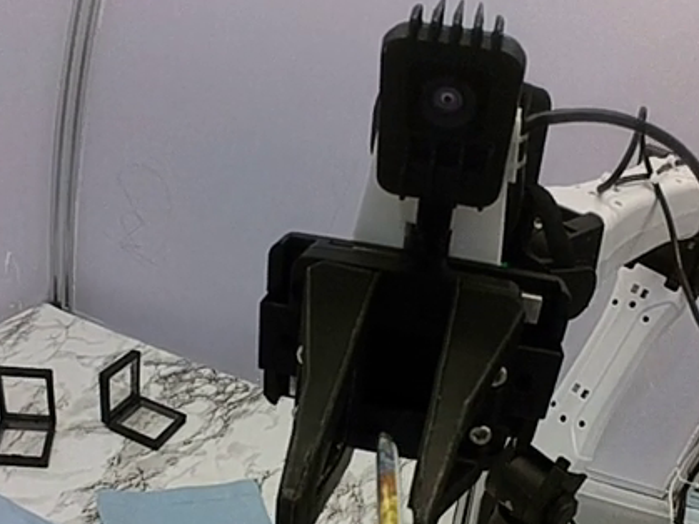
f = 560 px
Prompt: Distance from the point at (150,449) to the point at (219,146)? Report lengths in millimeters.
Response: About 403 mm apart.

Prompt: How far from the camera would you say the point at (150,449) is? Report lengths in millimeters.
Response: The camera is 579 mm from the point at (150,449).

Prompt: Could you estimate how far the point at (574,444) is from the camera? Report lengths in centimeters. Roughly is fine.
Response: It's about 45 cm away.

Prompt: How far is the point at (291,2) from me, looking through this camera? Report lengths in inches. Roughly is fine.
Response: It's 26 in away.

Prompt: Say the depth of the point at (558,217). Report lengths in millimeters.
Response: 272 mm from the camera.

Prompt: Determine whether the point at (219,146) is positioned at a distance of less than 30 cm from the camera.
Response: nope

